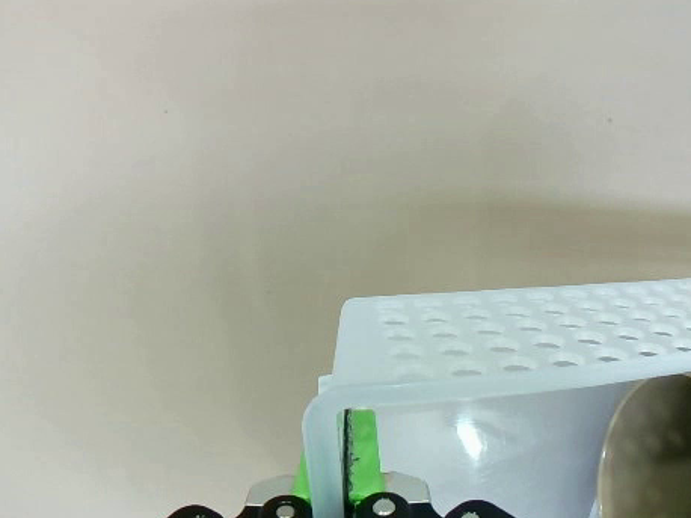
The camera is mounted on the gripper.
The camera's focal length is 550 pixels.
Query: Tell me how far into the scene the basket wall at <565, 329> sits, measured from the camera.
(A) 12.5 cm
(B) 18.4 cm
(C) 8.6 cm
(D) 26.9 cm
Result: A
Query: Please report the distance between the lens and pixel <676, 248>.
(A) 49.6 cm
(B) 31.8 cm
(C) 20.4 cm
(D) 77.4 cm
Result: C
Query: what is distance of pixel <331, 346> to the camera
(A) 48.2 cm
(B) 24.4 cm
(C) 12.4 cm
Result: B
